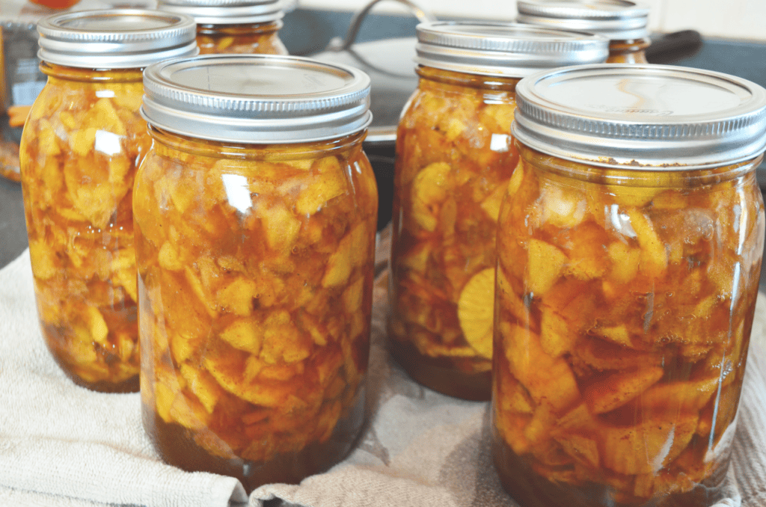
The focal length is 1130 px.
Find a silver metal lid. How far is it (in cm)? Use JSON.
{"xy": [256, 98], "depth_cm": 43.5}
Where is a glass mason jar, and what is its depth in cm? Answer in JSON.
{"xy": [256, 263], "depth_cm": 45.3}
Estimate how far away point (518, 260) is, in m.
0.456
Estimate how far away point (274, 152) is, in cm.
44.9
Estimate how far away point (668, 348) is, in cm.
44.0
